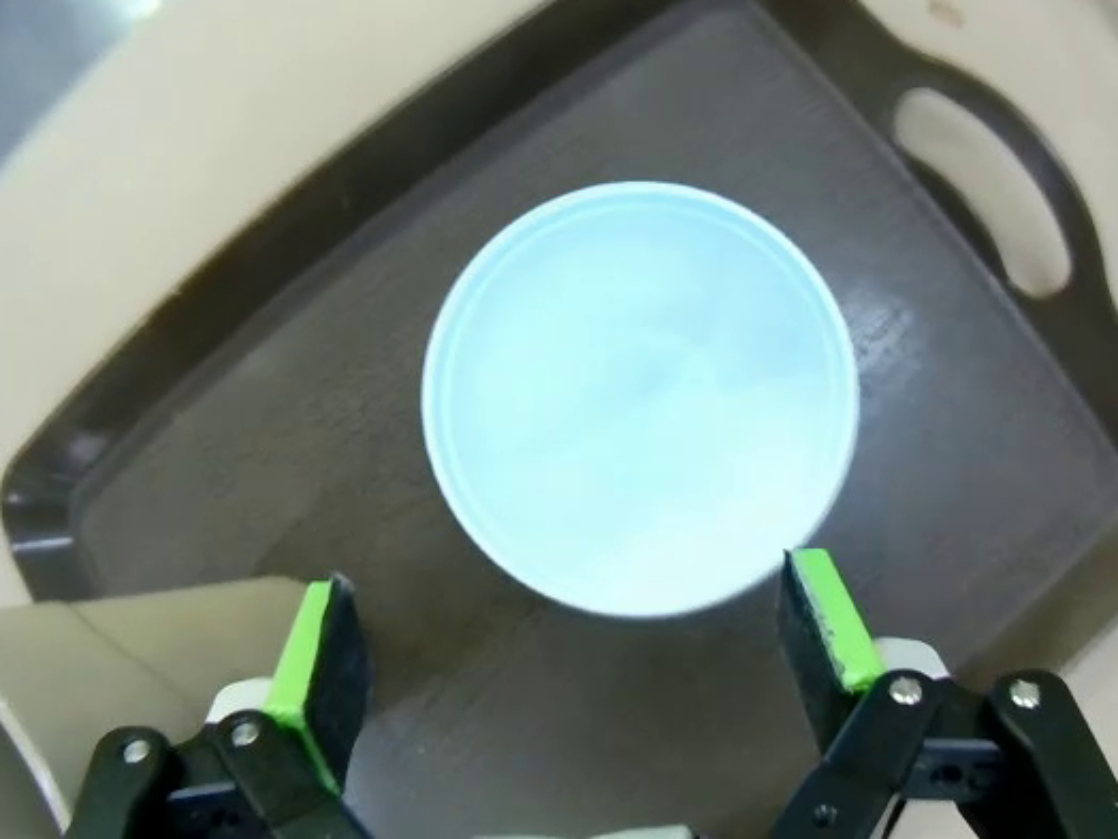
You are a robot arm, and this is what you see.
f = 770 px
the light blue bowl physical width (centimeters)	11
the dark tray located at (244, 442) camera distance (centimeters)	26
the light blue bowl distance from lens (centimeters)	20
the dark tray located at (244, 442) to the light blue bowl located at (641, 374) dist (centimeters)	16
